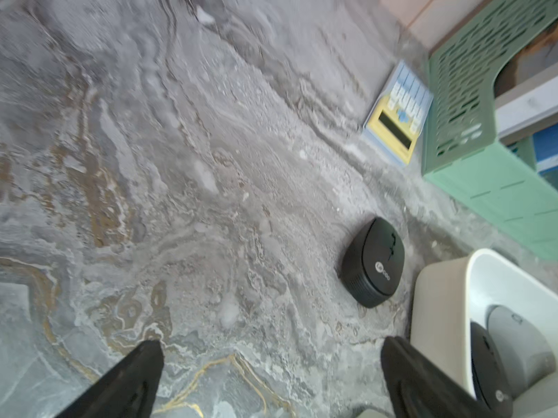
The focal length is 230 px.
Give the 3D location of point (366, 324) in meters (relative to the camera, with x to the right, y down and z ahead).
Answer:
(0.087, 0.109, 0.237)

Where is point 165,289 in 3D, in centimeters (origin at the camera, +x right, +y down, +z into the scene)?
(-8.5, 5.6, 17.2)

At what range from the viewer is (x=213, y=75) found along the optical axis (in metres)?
0.239

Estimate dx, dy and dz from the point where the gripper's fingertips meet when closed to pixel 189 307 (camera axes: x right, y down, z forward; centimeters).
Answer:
(-6.6, 1.8, 8.1)

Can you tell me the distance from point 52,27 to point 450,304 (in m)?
0.412

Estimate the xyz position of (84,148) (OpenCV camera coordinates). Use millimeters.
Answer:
(-148, -43, 174)

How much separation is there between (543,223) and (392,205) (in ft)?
0.805

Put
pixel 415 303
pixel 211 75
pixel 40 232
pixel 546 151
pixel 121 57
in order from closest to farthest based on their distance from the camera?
pixel 40 232, pixel 121 57, pixel 211 75, pixel 415 303, pixel 546 151

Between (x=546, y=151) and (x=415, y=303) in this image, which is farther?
(x=546, y=151)

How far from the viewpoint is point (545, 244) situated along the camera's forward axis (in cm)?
38.7

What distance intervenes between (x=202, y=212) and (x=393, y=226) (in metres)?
0.225

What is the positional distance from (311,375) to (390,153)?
0.864 ft

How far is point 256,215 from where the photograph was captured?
0.219m

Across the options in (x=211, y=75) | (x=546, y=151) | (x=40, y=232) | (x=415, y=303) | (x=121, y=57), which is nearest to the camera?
(x=40, y=232)

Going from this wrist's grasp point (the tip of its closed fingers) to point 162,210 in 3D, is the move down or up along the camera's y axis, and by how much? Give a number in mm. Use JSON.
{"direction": "up", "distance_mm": 51}

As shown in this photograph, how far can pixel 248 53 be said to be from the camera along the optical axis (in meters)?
0.267

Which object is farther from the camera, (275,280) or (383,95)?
(383,95)

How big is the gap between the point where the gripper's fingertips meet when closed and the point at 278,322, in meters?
0.113

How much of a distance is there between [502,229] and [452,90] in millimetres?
219

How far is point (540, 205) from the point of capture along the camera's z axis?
0.323 meters

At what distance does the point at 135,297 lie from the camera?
0.163 m

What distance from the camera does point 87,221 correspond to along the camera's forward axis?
16.3 cm

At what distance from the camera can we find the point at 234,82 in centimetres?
24.8

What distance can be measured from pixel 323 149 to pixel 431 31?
36.3 cm

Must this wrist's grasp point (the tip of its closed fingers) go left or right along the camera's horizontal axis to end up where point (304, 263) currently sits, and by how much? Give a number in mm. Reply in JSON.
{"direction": "right", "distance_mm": 28}

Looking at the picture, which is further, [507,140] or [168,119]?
[507,140]

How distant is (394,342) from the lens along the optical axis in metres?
0.089
